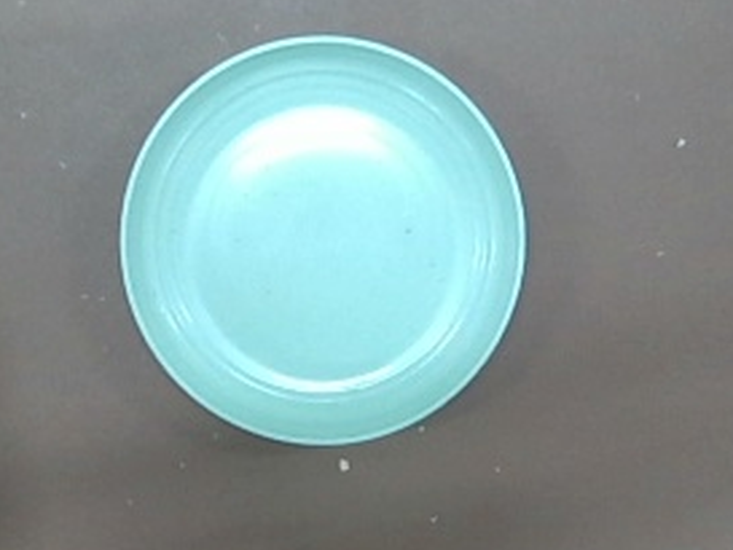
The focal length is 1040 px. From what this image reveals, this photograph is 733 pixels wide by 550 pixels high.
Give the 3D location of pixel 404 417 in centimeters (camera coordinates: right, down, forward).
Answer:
(1.9, 7.4, 53.0)

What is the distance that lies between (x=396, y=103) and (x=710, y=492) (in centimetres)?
27.0

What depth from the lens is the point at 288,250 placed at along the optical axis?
533 mm

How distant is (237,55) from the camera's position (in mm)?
529

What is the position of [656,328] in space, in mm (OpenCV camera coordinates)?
(152, 29, 555)

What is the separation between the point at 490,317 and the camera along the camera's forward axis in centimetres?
53.0

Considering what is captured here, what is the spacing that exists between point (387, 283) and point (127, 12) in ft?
0.603

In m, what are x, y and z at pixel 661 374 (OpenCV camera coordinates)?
(0.157, 0.054, 0.558)

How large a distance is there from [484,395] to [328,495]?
0.324 ft

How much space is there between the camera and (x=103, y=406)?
539 millimetres

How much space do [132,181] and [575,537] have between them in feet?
0.989

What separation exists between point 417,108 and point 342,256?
0.265ft

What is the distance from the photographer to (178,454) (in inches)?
21.42

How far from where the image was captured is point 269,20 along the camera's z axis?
529mm

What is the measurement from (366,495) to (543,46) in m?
0.247

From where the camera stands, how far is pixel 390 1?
53.2 cm

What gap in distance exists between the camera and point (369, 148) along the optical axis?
0.530 metres

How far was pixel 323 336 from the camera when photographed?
0.537 metres
